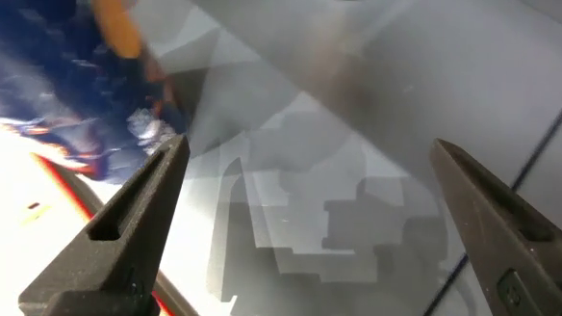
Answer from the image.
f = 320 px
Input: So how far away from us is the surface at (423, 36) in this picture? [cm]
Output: 21.5 cm.
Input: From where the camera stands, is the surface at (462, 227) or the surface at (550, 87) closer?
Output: The surface at (462, 227).
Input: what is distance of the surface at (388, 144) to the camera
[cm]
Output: 18.8 cm.
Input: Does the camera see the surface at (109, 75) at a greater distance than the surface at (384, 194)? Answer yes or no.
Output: No.
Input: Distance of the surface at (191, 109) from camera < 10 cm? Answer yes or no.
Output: No.
